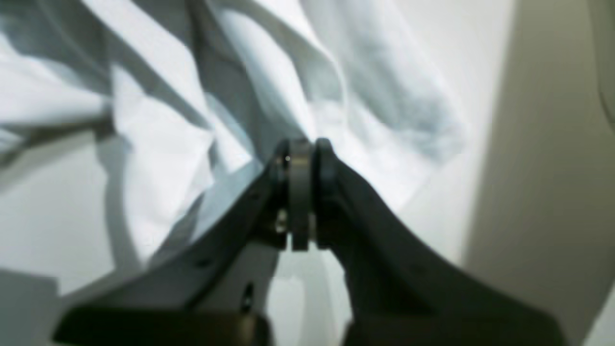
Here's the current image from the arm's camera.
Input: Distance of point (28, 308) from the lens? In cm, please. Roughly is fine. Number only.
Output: 10
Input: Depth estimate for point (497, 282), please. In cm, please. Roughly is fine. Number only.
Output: 17
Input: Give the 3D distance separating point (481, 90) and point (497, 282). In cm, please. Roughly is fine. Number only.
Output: 13
